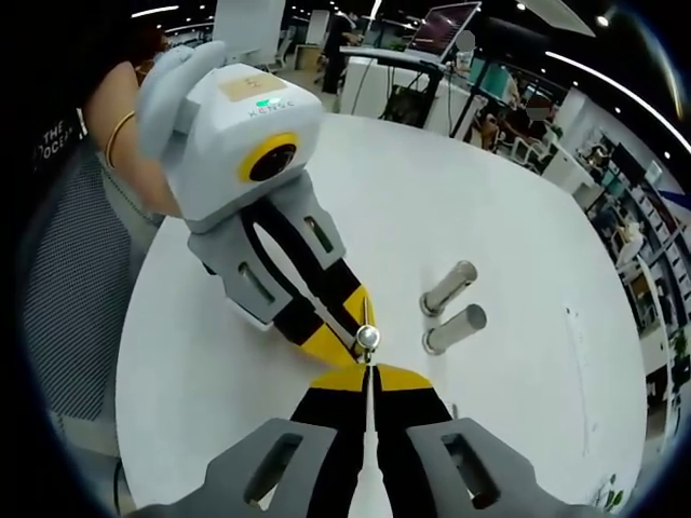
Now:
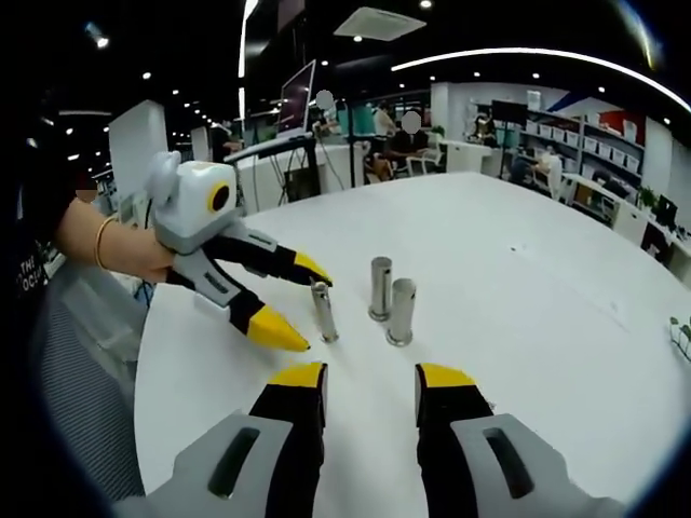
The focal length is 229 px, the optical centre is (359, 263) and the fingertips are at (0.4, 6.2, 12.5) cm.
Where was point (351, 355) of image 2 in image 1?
[384, 341]
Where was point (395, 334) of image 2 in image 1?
[433, 341]
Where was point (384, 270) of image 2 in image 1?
[465, 281]
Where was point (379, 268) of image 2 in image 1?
[461, 276]
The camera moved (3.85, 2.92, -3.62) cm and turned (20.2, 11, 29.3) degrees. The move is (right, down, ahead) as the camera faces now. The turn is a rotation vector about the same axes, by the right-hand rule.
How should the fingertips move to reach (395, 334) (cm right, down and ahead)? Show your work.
Match in image 1: (433, 341)
Lens distortion: small
Without the rotation = (433, 341) rotated by (-20.2, -11, -29.3) degrees = (449, 391)
Parallax in y = 391 - 334 = 57 px
Pixels from centre = 391 - 263 = 128 px
Depth = (focal length * move down - pixels from centre * move ahead) / parallax = (229 * 2.92 - 128 * (-3.62)) / 57 = (668.68 - (-463.36)) / 57 = 1132.04 / 57 = 19.9 cm
Right of the camera ~ 3.2 cm
Down from the camera ~ 6.4 cm
From the fingertips = (right, down, depth) - fingertips = (3.2, 6.4, 19.9) - (0.4, 6.2, 12.5) = (2.8, 0.2, 7.4) cm
Between the fingers? no
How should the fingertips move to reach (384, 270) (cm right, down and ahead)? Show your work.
Match in image 1: (465, 281)
Lens distortion: too large to triangulate
Depth by eye ~ 20.0 cm
Right of the camera = (x - centre x) * depth / focal length = (384 - 359) * 20.0 / 229 = 2.2 cm
Down from the camera = (y - centre y) * depth / focal length = (270 - 263) * 20.0 / 229 = 0.6 cm
From the fingertips = (right, down, depth) - fingertips = (2.2, 0.6, 20.0) - (0.4, 6.2, 12.5) = (1.8, -5.6, 7.5) cm
Between the fingers? no
